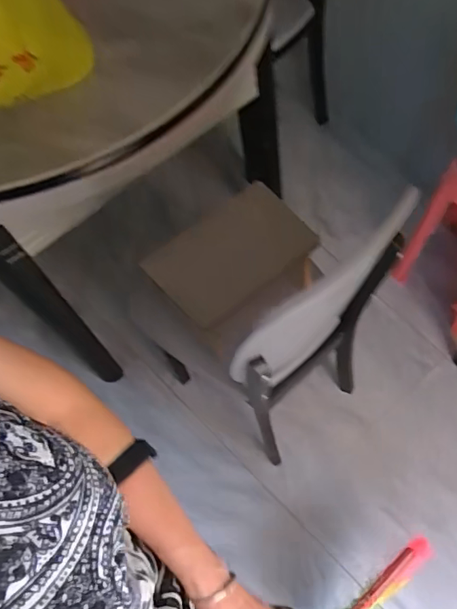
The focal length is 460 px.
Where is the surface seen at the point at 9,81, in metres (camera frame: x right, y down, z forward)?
(-0.313, -0.306, 0.954)

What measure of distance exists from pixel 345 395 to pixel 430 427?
0.30 m

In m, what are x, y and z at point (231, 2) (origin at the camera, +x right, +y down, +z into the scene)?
(0.038, -0.577, 1.211)

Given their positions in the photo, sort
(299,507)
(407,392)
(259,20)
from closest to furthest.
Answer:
(259,20)
(299,507)
(407,392)

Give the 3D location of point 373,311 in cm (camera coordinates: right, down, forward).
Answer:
(50.3, 3.7, 158.0)

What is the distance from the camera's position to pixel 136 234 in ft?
5.01

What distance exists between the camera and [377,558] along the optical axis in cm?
111.0

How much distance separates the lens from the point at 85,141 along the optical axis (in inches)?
39.49

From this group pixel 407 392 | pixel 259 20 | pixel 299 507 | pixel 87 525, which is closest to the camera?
pixel 87 525

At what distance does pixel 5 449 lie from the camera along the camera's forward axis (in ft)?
0.87

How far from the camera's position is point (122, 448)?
0.45 m

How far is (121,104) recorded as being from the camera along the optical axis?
1.06 m

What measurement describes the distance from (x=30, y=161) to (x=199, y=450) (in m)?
0.82

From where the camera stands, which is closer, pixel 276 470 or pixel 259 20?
pixel 259 20

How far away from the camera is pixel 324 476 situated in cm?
131.3

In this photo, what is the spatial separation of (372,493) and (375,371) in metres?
0.42

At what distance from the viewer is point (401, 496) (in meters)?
1.21

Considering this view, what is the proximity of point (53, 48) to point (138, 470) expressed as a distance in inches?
32.31

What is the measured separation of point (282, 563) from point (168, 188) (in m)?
1.41

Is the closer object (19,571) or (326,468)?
(19,571)

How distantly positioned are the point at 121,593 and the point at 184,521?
0.558 ft

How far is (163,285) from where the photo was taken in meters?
1.03

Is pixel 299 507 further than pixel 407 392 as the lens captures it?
No
